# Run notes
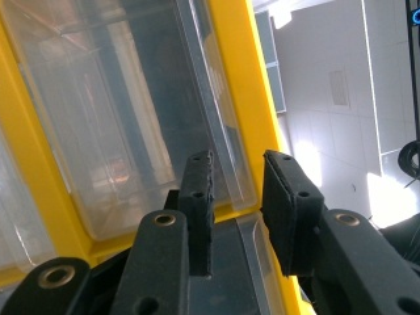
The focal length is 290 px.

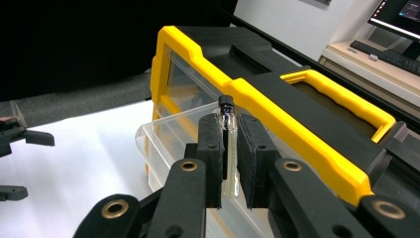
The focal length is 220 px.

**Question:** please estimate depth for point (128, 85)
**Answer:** Its depth is about 166.0 cm.

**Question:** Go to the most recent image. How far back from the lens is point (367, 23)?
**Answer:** Depth: 138.4 cm.

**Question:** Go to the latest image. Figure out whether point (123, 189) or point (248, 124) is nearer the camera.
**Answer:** point (248, 124)

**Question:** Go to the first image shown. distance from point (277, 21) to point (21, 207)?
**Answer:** Looks like 286.2 cm.

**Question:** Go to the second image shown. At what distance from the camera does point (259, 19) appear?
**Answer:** About 139.4 cm from the camera.

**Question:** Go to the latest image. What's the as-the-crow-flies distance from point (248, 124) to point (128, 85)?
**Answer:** About 171.2 cm, straight-line.

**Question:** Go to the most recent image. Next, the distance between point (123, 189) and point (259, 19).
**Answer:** 134.5 cm or so.

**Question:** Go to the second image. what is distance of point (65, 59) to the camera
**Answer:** Its depth is about 125.6 cm.

